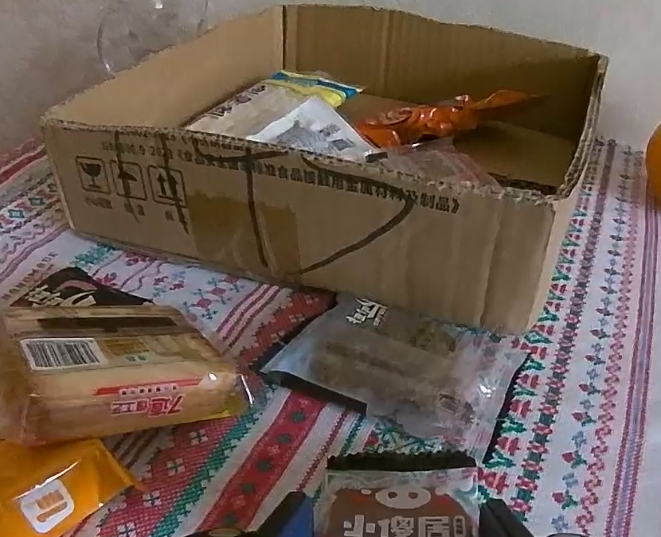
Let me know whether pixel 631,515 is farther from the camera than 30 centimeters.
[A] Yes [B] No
B

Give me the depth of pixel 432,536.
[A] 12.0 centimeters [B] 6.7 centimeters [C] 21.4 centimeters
A

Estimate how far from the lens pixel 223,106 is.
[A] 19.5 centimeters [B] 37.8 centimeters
B

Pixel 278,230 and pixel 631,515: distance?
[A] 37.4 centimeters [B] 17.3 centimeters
B

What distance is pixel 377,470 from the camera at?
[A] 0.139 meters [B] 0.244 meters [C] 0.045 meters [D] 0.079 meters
A

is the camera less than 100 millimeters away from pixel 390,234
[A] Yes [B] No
B

